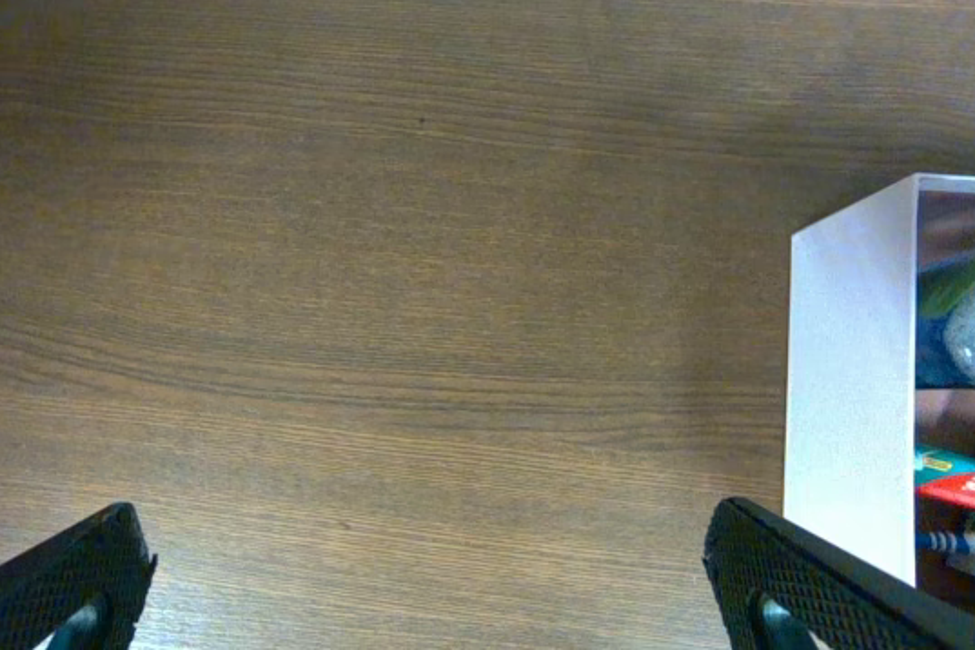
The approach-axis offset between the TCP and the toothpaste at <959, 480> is 6.0 in.
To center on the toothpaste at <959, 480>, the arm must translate right.
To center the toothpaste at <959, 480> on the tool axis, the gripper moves 10.2 in to the right and 4.8 in down.
